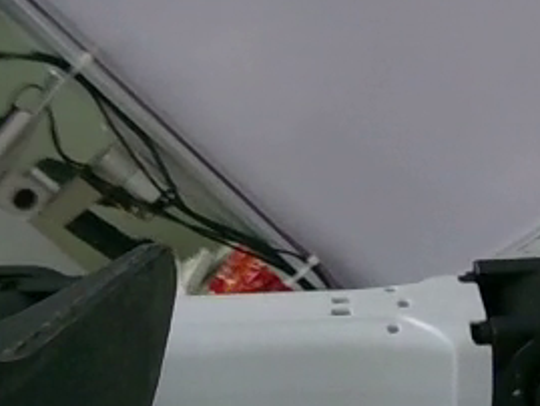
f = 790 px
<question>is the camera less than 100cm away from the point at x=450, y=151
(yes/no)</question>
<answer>Yes</answer>
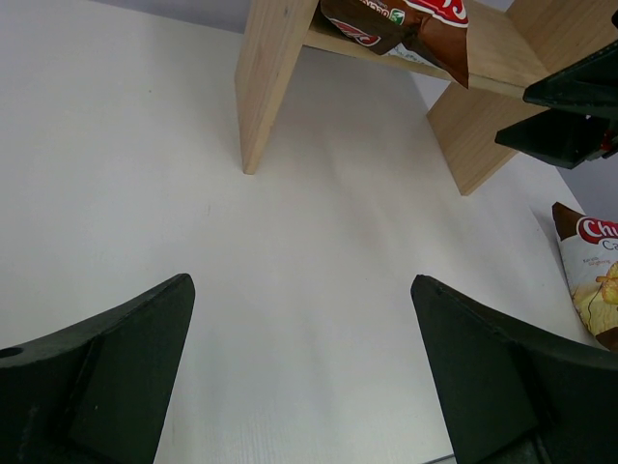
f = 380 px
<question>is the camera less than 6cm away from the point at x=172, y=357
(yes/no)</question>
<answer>No</answer>
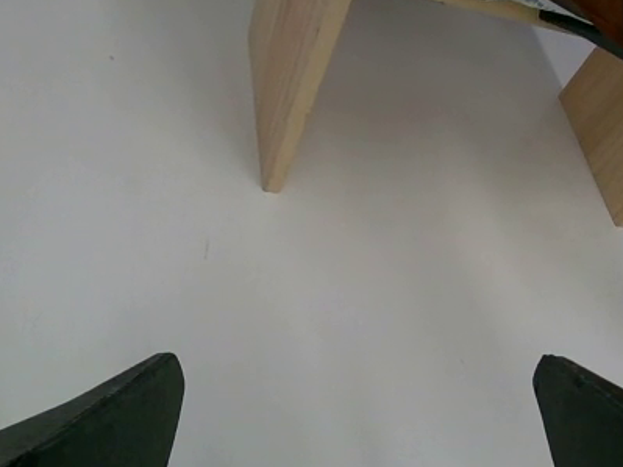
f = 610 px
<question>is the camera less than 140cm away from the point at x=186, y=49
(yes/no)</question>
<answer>Yes</answer>
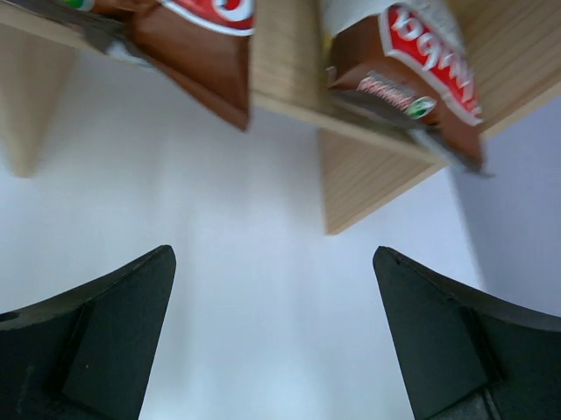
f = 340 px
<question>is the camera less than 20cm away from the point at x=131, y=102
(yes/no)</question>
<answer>No</answer>
